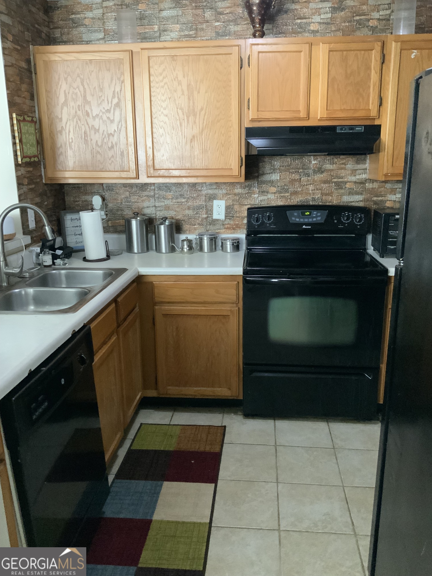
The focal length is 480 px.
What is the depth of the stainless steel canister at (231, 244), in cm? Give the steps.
Edges: (220, 244), (239, 244)
Physical size ≈ 12.5 cm
Size in pixels = 239 − 220 = 19 px
Depth = focal length × physical size / size in pixels = 480 × 12.5 / 19 = 315.8 cm
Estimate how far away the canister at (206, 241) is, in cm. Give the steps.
Edges: (196, 237), (217, 237)
Physical size ≈ 13.9 cm
Size in pixels = 217 − 196 = 21 px
Depth = focal length × physical size / size in pixels = 480 × 13.9 / 21 = 317.7 cm
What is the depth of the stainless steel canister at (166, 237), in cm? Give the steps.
Edges: (164, 216), (164, 253)
Physical size ≈ 23.6 cm
Size in pixels = 253 − 216 = 37 px
Depth = focal length × physical size / size in pixels = 480 × 23.6 / 37 = 306.2 cm
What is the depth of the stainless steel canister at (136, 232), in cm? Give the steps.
Edges: (136, 212), (137, 253)
Physical size ≈ 27.3 cm
Size in pixels = √((137 − 136)² + (253 − 212)²) = 41 px
Depth = focal length × physical size / size in pixels = 480 × 27.3 / 41 = 319.6 cm
